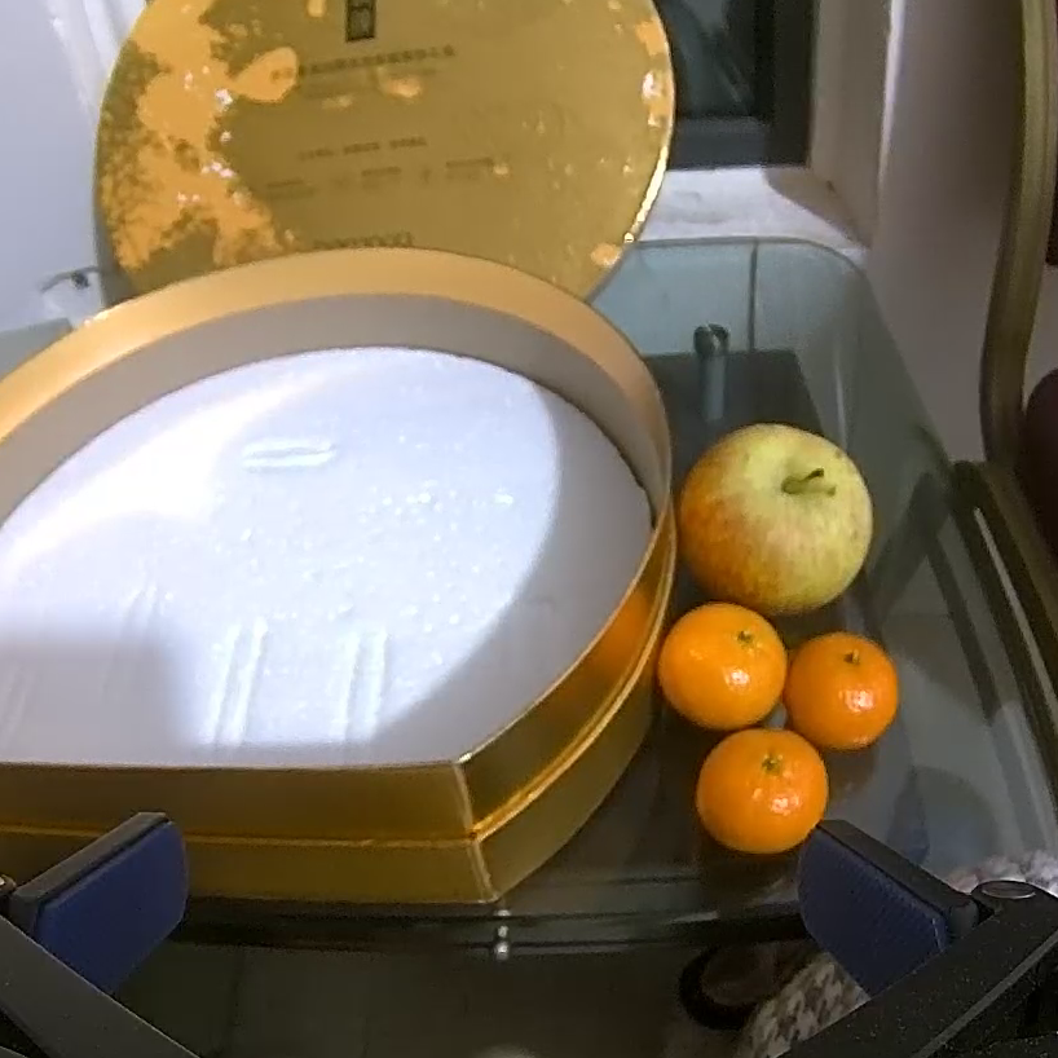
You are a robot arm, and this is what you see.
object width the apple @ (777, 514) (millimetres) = 78
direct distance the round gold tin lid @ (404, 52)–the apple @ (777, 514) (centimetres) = 35.7
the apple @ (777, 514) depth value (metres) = 0.354
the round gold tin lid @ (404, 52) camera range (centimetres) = 49.0
